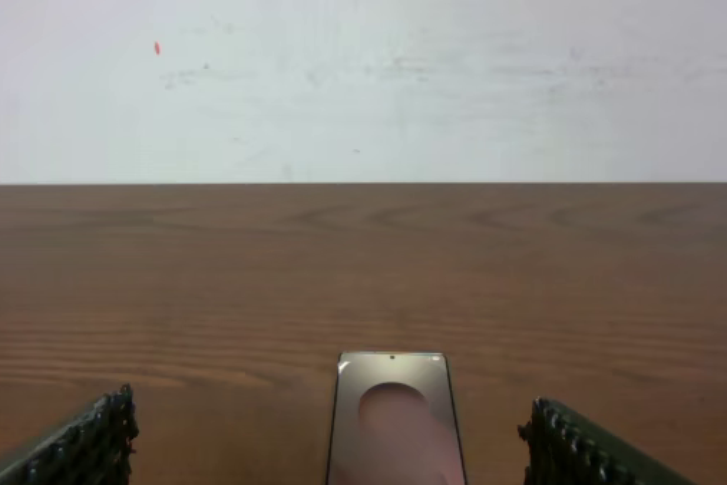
To grasp the phone near (396, 461), the jaws have to slide right.
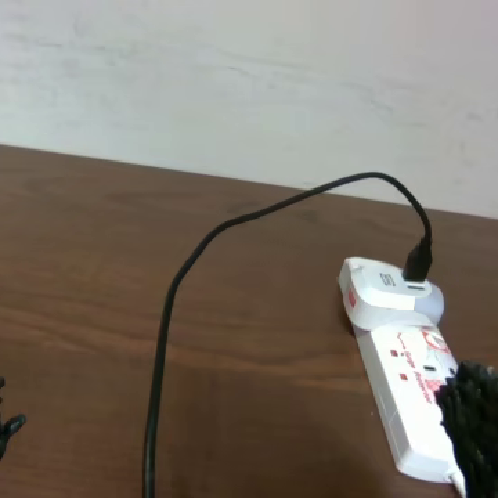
To grasp the charger near (392, 305), the jaws have to slide right.
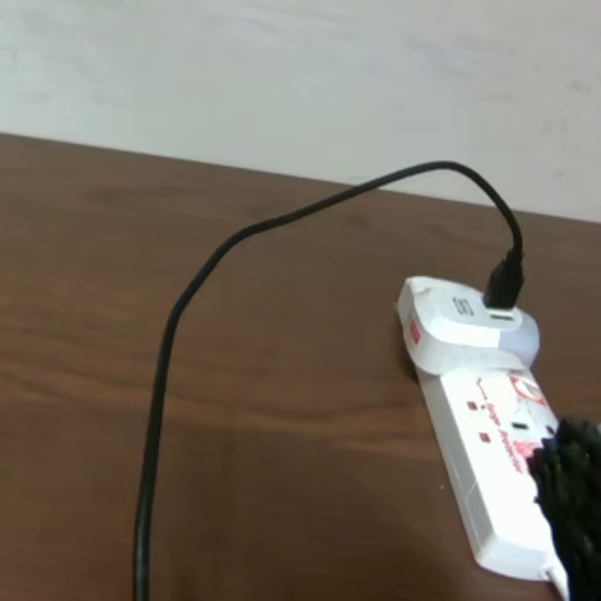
To grasp the charger near (469, 340), the jaws have to slide right.
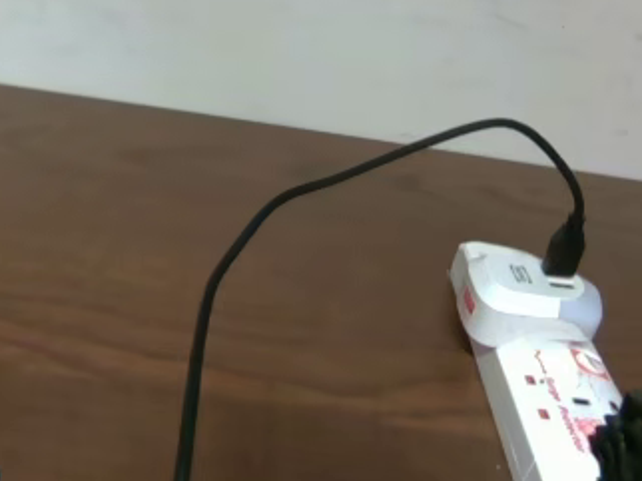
To grasp the charger near (527, 310), the jaws have to slide right.
